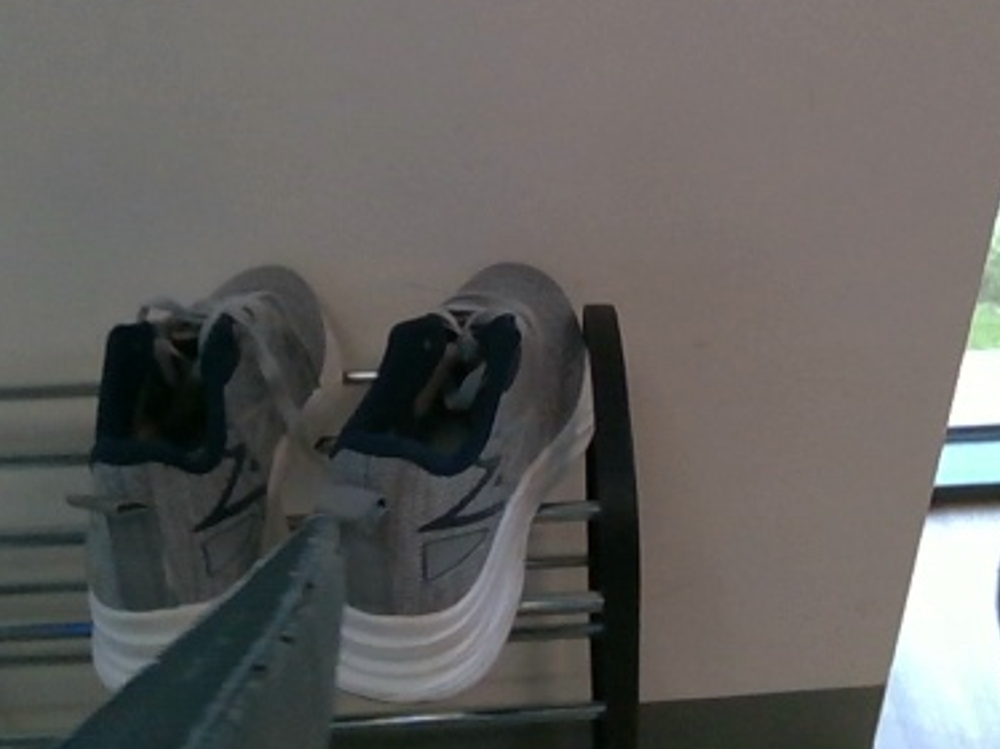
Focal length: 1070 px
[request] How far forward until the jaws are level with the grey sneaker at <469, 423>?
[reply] 295 mm
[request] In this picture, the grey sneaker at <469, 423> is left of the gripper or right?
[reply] Left
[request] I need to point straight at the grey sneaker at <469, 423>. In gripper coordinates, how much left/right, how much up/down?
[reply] Left by 59 mm / down by 198 mm
